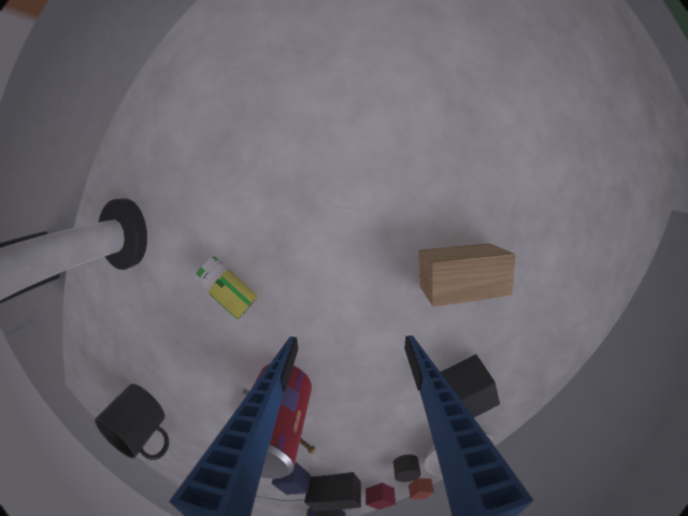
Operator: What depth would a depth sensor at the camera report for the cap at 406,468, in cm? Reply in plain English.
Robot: 29.2 cm from the camera.
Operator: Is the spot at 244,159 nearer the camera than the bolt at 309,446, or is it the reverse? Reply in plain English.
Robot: That would be the spot at 244,159.
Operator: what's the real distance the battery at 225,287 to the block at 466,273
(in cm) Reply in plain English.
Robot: The distance is about 21.5 cm.
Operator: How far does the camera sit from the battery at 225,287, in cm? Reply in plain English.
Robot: Depth: 23.2 cm.
